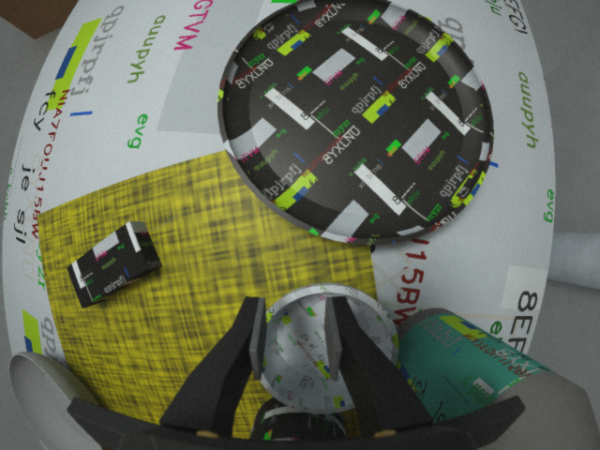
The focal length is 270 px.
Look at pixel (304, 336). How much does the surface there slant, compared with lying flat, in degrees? 0
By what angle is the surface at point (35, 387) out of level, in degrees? 48
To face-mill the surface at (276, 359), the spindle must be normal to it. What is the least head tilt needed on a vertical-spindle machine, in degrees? 64
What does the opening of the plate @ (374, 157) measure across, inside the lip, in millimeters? 182
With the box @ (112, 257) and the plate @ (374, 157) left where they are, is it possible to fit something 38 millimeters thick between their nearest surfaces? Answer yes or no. yes
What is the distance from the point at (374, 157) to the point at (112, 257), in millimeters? 188
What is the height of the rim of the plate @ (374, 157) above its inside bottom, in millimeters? 14
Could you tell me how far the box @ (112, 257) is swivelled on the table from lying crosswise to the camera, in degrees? 27
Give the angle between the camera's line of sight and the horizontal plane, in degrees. 87
